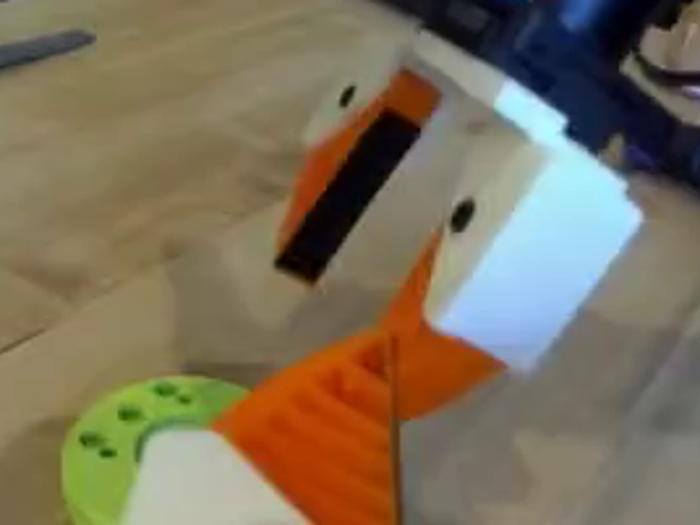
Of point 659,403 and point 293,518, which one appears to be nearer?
point 293,518

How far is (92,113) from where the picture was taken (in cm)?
60.5

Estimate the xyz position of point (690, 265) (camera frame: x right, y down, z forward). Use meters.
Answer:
(0.206, 0.002, 0.568)

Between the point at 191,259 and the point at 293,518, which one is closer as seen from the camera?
the point at 293,518

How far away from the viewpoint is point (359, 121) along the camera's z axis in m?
0.346

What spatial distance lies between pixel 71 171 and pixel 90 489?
0.840 ft

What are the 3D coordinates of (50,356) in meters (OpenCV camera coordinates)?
(-0.129, 0.041, 0.413)

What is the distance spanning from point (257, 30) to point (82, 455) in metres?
0.489

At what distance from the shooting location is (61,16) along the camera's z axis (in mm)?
723

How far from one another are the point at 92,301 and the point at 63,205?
87 millimetres

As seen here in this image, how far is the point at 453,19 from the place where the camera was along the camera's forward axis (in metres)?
0.281

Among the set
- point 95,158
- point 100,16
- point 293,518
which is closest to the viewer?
point 293,518

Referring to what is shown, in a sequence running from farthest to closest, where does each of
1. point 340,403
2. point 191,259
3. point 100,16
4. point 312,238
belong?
point 100,16
point 191,259
point 312,238
point 340,403

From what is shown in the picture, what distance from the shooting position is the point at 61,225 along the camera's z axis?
49.6 centimetres

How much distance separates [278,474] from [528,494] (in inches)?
11.16

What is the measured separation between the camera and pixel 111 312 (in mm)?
445

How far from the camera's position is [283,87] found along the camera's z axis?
0.682 metres

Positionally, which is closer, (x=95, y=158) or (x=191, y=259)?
(x=191, y=259)

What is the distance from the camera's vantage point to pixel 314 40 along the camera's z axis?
76.6 centimetres

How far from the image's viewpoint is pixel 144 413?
0.366m

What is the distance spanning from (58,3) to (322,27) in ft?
0.671

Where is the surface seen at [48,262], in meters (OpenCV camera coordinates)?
(-0.146, 0.000, 0.469)

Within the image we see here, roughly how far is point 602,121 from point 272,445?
0.553 feet
